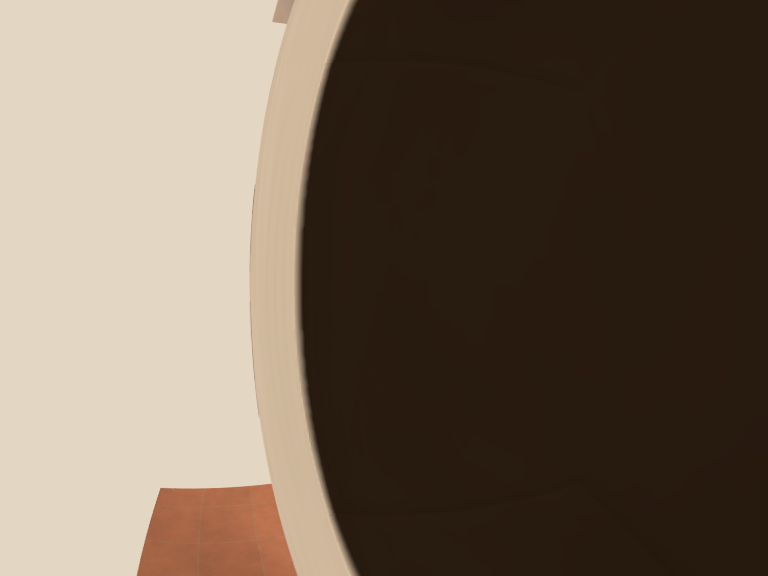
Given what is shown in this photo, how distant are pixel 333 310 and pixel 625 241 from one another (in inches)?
15.08

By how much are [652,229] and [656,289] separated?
0.022 meters

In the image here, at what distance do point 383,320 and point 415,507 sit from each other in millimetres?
188

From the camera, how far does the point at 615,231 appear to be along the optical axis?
0.089 m

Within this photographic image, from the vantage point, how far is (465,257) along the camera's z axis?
0.570 ft

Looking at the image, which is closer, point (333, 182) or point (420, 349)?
point (420, 349)

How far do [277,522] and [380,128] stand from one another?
2220 millimetres

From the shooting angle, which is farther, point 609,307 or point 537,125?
point 537,125

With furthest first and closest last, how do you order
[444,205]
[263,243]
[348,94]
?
[348,94], [444,205], [263,243]

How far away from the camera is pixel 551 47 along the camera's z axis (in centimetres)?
9.7

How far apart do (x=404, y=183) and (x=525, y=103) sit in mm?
131

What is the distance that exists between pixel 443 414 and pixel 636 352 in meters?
0.140

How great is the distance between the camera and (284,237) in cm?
2.5

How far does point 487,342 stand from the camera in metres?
0.157

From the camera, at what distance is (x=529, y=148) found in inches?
4.89

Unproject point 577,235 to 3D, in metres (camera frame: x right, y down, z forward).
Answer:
(0.085, -0.023, 0.106)

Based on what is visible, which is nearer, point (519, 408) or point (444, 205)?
point (519, 408)

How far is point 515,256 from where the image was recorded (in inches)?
5.46

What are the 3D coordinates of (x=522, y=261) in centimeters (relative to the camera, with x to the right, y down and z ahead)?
(7.0, -1.3, 13.5)

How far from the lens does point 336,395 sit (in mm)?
423

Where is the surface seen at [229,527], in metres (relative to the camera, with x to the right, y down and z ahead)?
(-1.029, 1.595, 1.260)

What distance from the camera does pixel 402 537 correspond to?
9.33 inches

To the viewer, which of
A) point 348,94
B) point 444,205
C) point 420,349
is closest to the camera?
point 444,205
